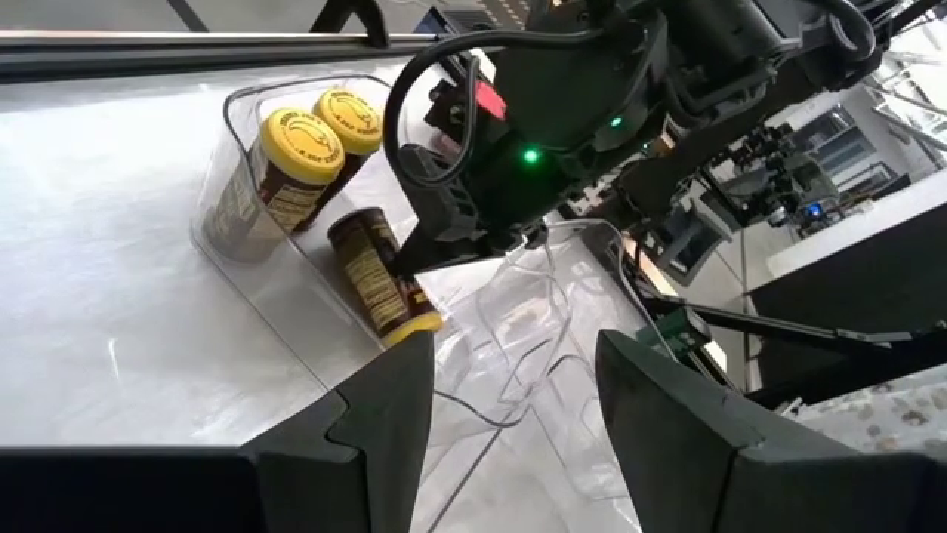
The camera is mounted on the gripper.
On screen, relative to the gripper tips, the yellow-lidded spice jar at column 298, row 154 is higher.
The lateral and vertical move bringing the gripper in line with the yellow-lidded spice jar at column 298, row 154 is 4.4 inches left and 1.0 inches up.
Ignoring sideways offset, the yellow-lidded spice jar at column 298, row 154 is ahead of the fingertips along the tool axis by 7.0 inches.
